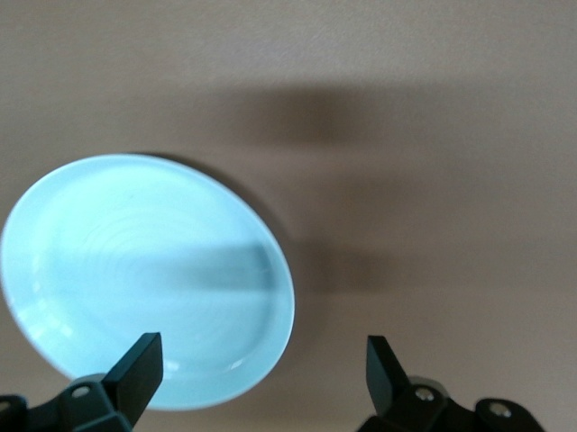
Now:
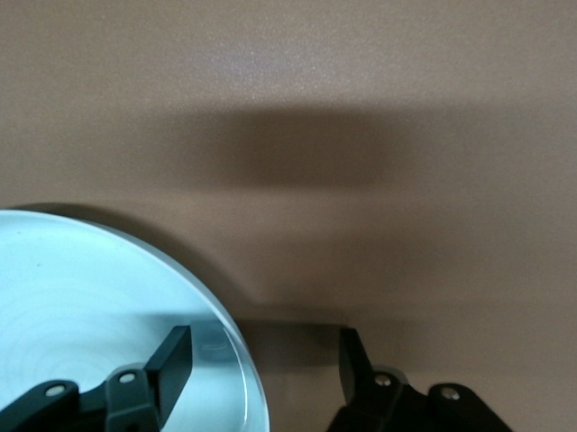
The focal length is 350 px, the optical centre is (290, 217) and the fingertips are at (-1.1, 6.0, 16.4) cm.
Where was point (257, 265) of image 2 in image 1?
[292, 201]
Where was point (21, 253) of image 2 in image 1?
[121, 187]
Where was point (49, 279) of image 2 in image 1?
[138, 207]
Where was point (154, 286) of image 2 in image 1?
[218, 215]
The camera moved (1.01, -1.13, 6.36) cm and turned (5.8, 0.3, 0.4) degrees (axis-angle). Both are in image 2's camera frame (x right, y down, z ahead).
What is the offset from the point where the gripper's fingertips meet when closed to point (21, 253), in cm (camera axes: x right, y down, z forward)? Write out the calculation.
Match in image 1: (121, 187)
Lens distortion: small
With the camera's turn undone = (121, 187) rotated by (-5.8, -0.3, -0.4) degrees = (119, 224)
Shift in x = 119 - 21 = 98 px
Pixels from centre = 119 - 290 = -171 px
Depth = (focal length · move right - pixels from centre · move ahead) / shift = (350 · 1.01 - (-171) · 6.36) / 98 = (353.5 - (-1087.56)) / 98 = 1441.06 / 98 = 14.7 cm
Right of the camera ≈ -11.5 cm
Down from the camera ≈ 1.5 cm
Offset = (right, down, depth) - fingertips = (-11.5, 1.5, 14.7) - (-1.1, 6.0, 16.4) = (-10.4, -4.5, -1.7) cm
If I closed now, would that point be between the fingertips? no
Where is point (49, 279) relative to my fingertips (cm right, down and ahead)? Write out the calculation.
Match in image 1: (138, 207)
Lens distortion: small
With the camera's turn undone = (138, 207) rotated by (-5.8, -0.3, -0.4) degrees = (136, 244)
Shift in x = 136 - 49 = 87 px
Pixels from centre = 136 - 290 = -154 px
Depth = (focal length · move right - pixels from centre · move ahead) / shift = (350 · 1.01 - (-154) · 6.36) / 87 = (353.5 - (-979.44)) / 87 = 1332.94 / 87 = 15.3 cm
Right of the camera ≈ -10.7 cm
Down from the camera ≈ 2.8 cm
Offset = (right, down, depth) - fingertips = (-10.7, 2.8, 15.3) - (-1.1, 6.0, 16.4) = (-9.6, -3.2, -1.1) cm
If I closed now, would that point be between the fingertips? no
